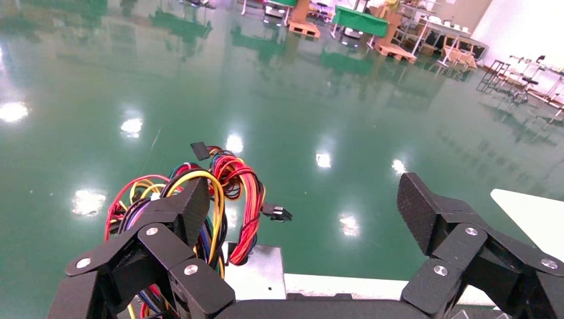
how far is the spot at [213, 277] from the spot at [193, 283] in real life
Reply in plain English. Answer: Approximately 5 mm.
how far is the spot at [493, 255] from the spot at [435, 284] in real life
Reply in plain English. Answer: Approximately 35 mm.
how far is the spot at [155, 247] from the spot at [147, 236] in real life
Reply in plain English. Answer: Approximately 7 mm.
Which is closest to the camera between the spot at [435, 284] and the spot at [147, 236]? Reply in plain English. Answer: The spot at [435, 284], I think.
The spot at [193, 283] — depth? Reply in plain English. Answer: 75 mm.
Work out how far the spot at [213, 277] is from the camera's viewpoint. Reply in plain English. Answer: Estimated at 77 mm.
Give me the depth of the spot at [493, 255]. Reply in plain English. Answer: Looks like 93 mm.
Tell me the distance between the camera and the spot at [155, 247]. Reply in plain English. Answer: Estimated at 89 mm.
